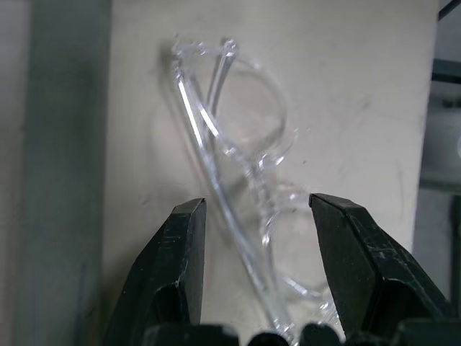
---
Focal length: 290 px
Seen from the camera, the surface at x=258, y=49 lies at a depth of 135 mm.
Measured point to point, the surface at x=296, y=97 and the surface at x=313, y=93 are 9 mm apart.
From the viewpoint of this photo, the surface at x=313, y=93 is 140 mm away.
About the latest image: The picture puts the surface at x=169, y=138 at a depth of 126 mm.
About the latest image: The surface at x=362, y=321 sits 67 mm from the camera.
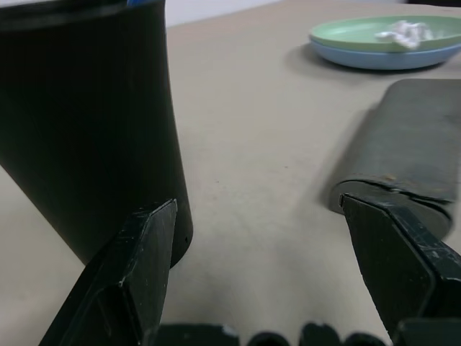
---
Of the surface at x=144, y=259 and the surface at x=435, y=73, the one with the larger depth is the surface at x=435, y=73.
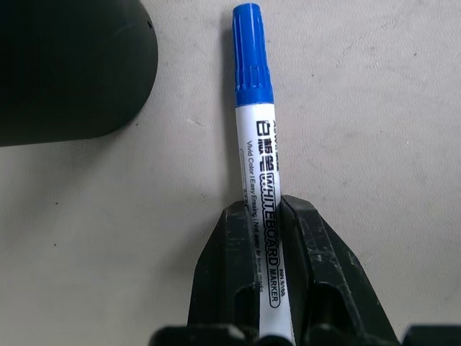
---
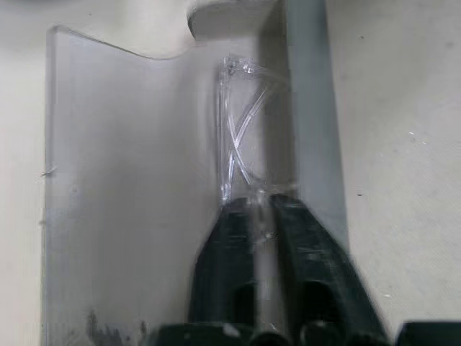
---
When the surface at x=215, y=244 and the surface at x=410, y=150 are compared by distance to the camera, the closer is the surface at x=215, y=244.
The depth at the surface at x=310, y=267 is 63 mm.
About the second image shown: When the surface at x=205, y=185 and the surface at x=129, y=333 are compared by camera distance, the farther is the surface at x=205, y=185.
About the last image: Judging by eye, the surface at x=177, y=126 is 123 mm from the camera.
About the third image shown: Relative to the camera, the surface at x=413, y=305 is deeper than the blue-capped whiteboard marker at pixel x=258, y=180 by 24 mm.
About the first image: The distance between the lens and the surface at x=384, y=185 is 141 mm.
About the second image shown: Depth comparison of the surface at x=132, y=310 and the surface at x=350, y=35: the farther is the surface at x=350, y=35.
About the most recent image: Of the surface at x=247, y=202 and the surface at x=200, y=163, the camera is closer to the surface at x=247, y=202.
